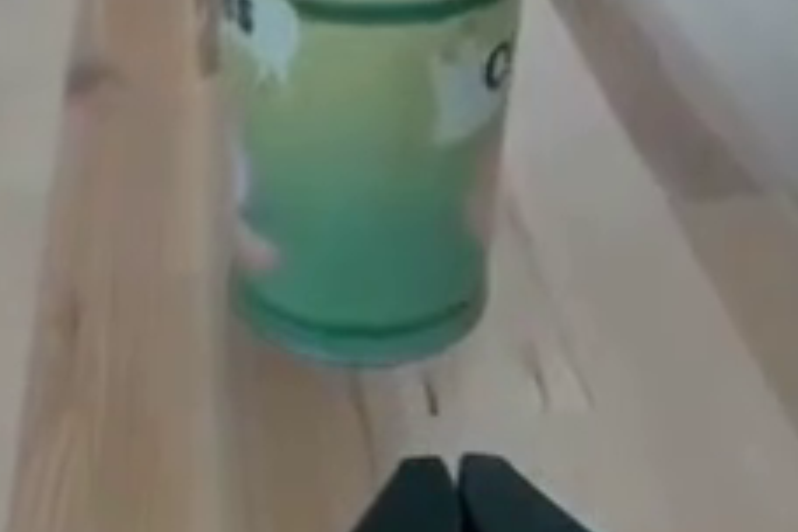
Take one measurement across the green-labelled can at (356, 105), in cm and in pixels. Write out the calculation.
Real size: about 6.2 cm
Opposite edges: (220, 99), (507, 113)
Apparent size = sqrt((507 - 220)^2 + (113 - 99)^2) = 287 px
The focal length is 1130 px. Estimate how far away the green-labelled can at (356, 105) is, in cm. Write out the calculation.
Distance = focal length * real size / apparent size = 1130 * 6.2 / 287 = 24.4 cm
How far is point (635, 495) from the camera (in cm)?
24.3
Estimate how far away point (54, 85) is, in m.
0.371
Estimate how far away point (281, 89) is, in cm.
23.0
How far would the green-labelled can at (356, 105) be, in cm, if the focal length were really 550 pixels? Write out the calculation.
Distance = focal length * real size / apparent size = 550 * 6.2 / 287 = 11.9 cm
